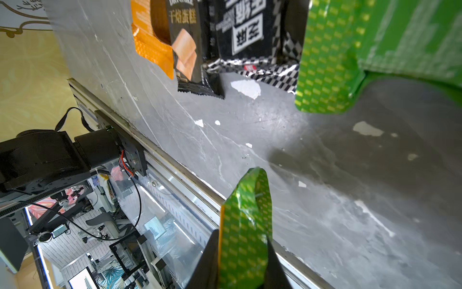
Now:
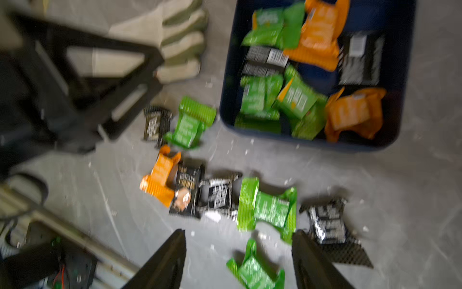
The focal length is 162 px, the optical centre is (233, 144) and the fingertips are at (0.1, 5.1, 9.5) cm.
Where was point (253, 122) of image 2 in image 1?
out of view
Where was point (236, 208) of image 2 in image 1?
[296, 54]
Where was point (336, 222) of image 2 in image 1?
out of view
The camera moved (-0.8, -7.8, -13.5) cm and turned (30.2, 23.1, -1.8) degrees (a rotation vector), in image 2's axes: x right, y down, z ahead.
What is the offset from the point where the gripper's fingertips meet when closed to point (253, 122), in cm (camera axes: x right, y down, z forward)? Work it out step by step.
Match in image 1: out of view, so can't triangulate
Estimated depth ≈ 23.2 cm
Right of the camera ≈ 3.0 cm
Down from the camera ≈ -3.0 cm
From the fingertips = (right, down, depth) - fingertips = (3.0, -3.0, 23.2) - (0.1, 5.1, 9.5) = (2.9, -8.1, 13.7) cm
Between the fingers? no
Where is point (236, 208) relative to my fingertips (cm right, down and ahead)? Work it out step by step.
Match in image 1: (296, 54)
Lens distortion: small, but non-square pixels can throw off triangulation
Estimated depth ≈ 22.8 cm
Right of the camera ≈ 0.4 cm
Down from the camera ≈ 8.3 cm
From the fingertips = (right, down, depth) - fingertips = (0.4, 8.3, 22.8) - (0.1, 5.1, 9.5) = (0.3, 3.2, 13.3) cm
Between the fingers? no
